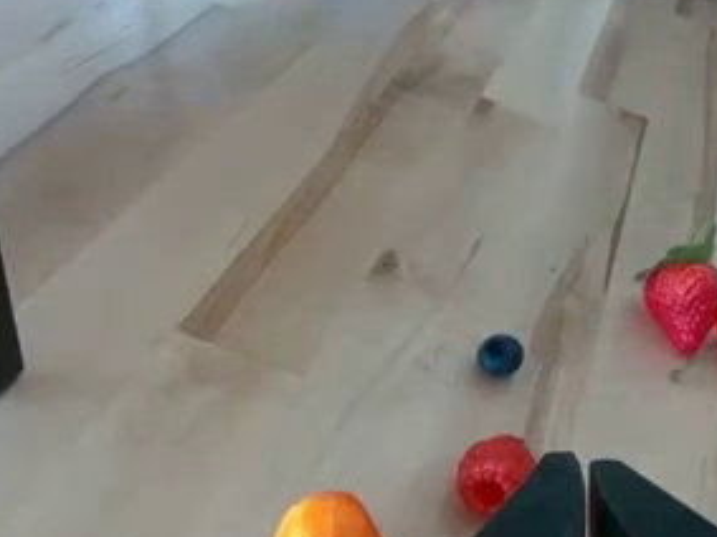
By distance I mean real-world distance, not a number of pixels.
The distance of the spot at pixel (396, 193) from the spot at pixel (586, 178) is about 9.6 cm.
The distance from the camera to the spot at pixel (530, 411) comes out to 27.6 cm.
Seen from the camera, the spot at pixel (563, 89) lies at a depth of 44.4 cm.
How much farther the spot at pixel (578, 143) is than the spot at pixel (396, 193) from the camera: 5.3 cm.
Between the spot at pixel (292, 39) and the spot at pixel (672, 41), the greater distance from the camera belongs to the spot at pixel (672, 41).
